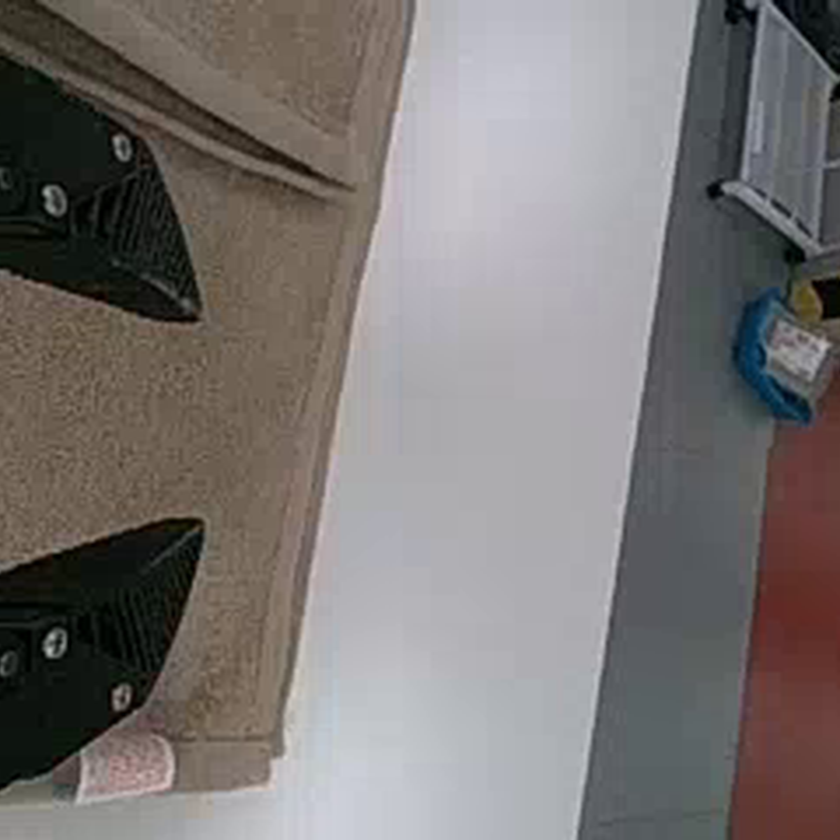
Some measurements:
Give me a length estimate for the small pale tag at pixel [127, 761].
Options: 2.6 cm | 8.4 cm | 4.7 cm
2.6 cm
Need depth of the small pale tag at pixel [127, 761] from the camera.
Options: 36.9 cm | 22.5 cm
22.5 cm
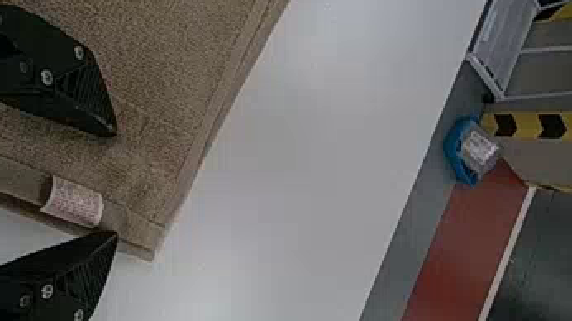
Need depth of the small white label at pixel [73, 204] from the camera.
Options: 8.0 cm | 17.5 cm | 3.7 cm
17.5 cm
